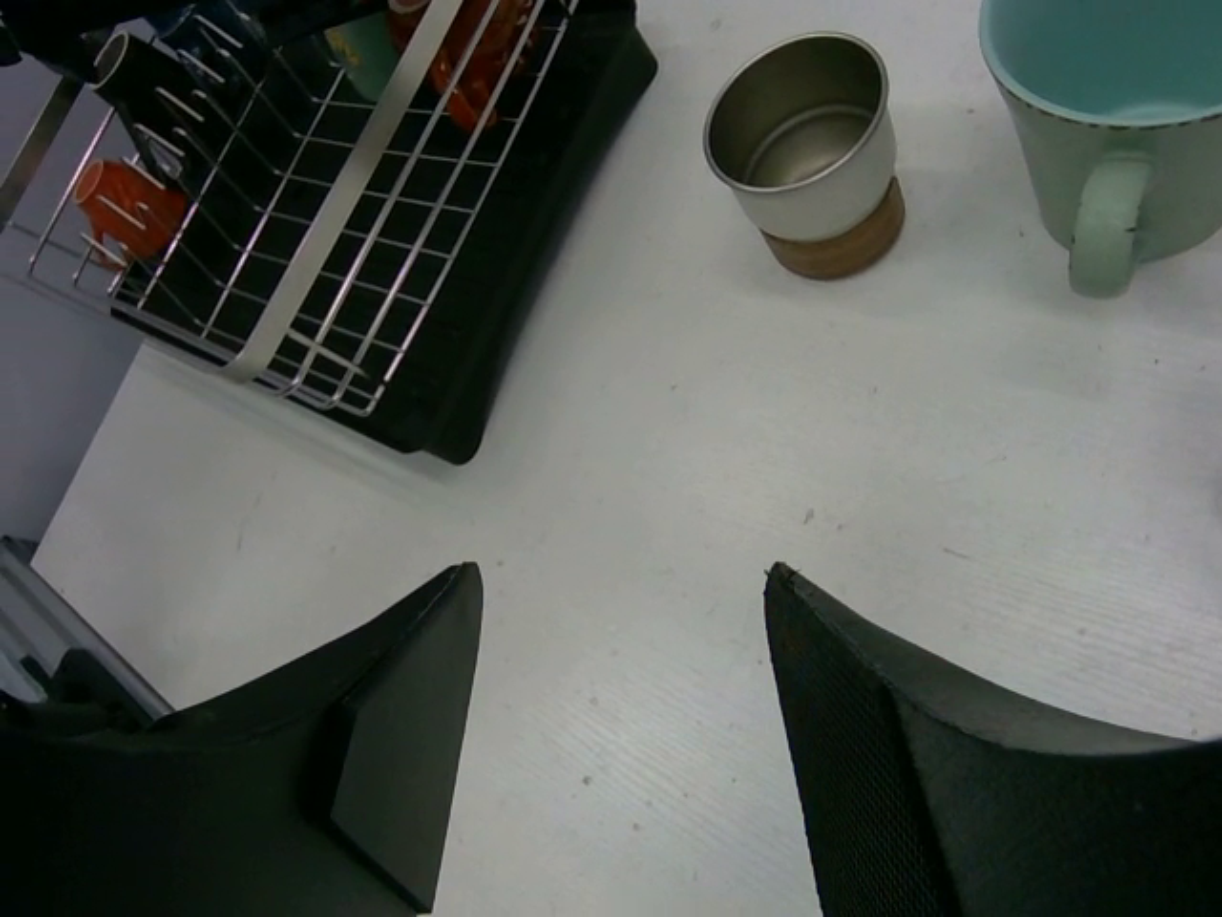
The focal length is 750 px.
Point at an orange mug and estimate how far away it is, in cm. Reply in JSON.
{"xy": [128, 209], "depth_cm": 55.0}
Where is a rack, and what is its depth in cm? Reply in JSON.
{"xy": [298, 285], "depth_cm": 33.5}
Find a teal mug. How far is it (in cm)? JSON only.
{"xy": [1110, 85], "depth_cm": 29.5}
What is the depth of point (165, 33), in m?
0.532
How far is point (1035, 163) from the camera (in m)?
0.270
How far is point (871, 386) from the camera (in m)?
0.340
